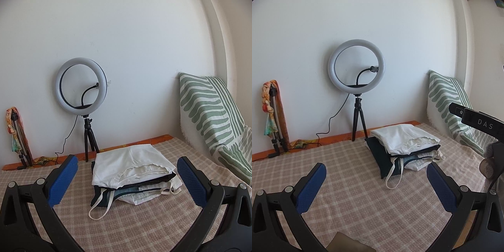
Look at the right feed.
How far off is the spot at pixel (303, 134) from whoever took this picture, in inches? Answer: 20.6
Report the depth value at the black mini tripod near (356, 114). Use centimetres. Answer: 55.7
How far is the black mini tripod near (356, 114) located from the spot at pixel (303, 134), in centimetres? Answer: 29.6
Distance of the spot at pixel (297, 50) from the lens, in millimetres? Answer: 348
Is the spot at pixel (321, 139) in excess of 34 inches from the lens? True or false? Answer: false
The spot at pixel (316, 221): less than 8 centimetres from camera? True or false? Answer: false
